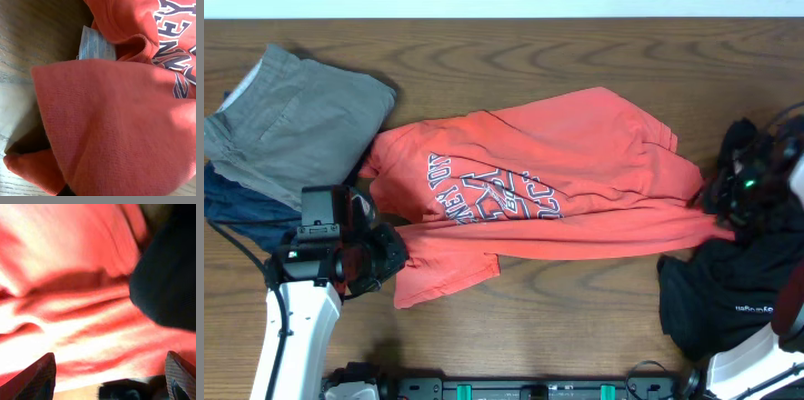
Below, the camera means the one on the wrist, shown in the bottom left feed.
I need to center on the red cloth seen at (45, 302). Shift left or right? For the red cloth seen at (45, 302), it's left.
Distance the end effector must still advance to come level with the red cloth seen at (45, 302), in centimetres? Still 7.1 cm.
